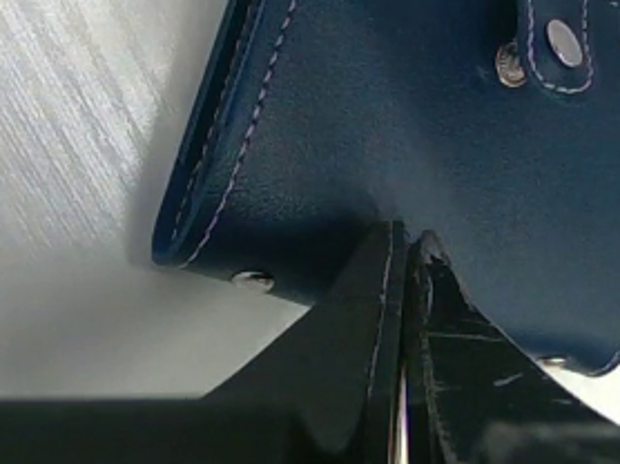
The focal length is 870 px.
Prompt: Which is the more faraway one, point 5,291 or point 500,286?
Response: point 500,286

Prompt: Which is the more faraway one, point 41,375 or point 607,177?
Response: point 607,177

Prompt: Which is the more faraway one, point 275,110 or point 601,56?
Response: point 601,56

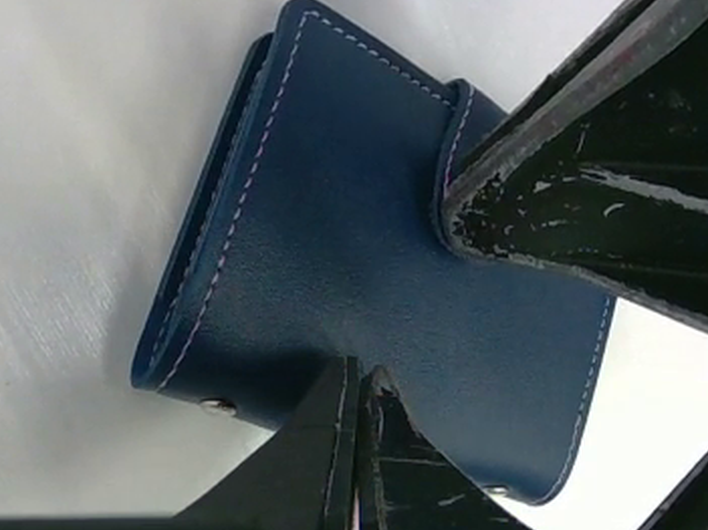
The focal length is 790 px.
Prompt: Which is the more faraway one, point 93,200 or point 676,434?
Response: point 676,434

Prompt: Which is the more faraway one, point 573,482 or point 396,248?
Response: point 573,482

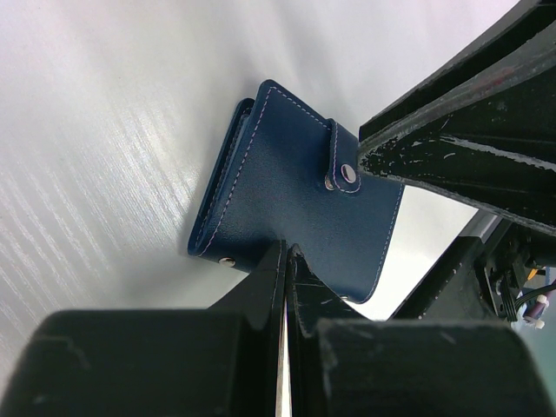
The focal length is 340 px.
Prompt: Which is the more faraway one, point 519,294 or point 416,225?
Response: point 519,294

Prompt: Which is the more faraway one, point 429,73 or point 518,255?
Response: point 518,255

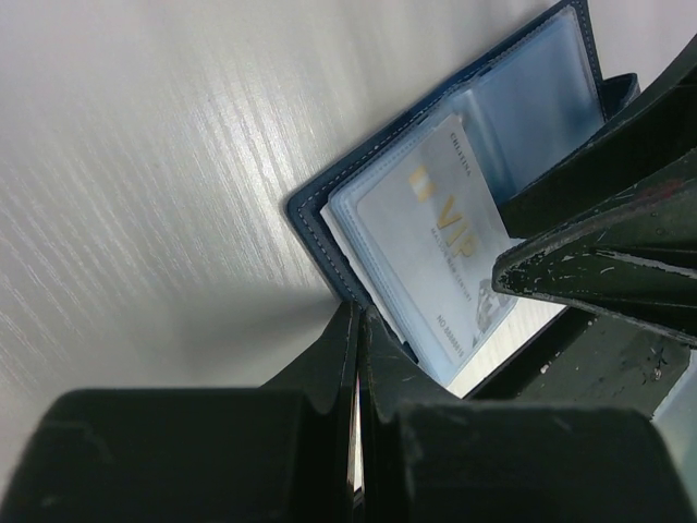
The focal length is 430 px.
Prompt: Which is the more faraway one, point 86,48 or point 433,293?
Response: point 433,293

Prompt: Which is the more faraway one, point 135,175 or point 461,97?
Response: point 461,97

